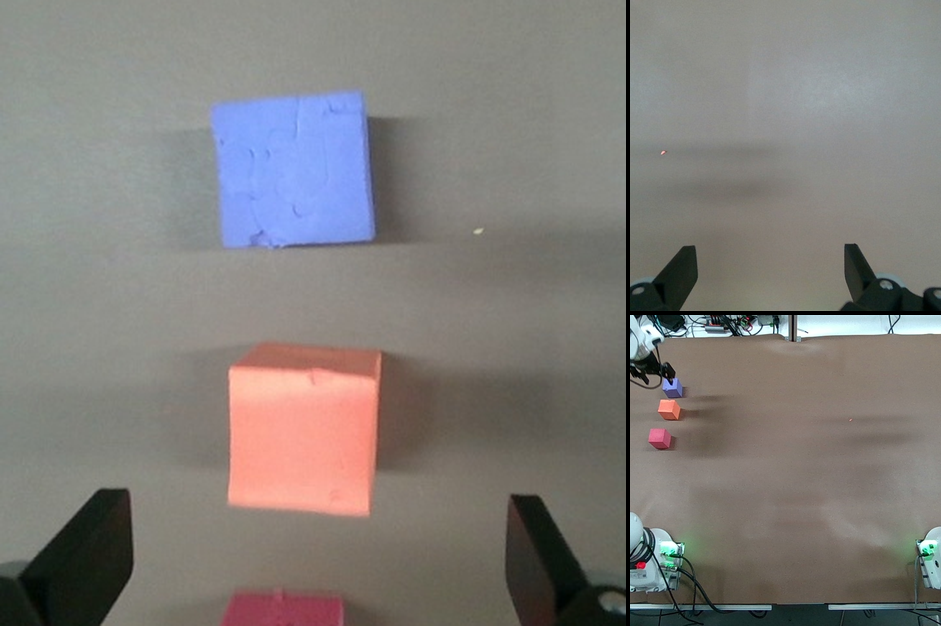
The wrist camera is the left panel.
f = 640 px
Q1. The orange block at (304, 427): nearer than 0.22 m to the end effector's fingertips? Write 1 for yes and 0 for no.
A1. 1

